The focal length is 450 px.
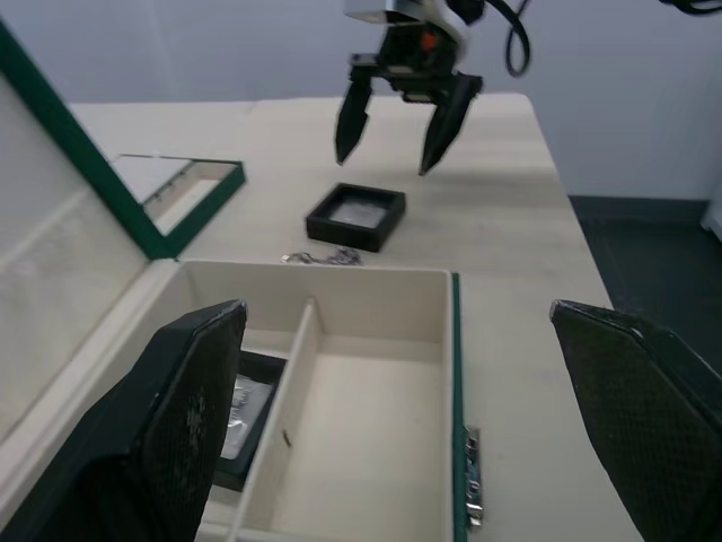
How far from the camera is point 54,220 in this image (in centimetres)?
23.1

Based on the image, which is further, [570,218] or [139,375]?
[570,218]

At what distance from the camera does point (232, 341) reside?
9.2 cm

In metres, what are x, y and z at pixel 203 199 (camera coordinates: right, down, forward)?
(-0.143, -0.068, 0.411)

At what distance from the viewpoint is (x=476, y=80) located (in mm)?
318

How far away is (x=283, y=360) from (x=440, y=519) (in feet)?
0.367

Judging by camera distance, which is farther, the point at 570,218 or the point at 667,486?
the point at 570,218

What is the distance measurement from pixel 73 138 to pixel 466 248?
26.5 centimetres

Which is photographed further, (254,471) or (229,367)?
(254,471)

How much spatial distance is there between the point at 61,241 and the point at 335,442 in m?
0.179

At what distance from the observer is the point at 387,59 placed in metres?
0.320

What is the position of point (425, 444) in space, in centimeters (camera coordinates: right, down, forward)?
(3.4, 8.7, 22.4)

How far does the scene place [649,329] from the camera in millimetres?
74

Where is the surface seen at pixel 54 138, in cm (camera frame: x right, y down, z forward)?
(-15.7, -7.0, 22.8)

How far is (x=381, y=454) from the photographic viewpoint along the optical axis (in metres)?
0.223

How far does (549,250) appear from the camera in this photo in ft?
1.098

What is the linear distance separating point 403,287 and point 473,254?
0.111 metres

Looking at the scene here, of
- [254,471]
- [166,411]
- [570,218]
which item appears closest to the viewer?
[166,411]

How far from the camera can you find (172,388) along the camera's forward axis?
63mm

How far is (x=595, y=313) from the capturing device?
0.086 metres

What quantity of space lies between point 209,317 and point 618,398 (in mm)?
75

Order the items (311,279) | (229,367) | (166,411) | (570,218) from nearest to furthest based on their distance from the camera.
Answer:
(166,411) → (229,367) → (311,279) → (570,218)
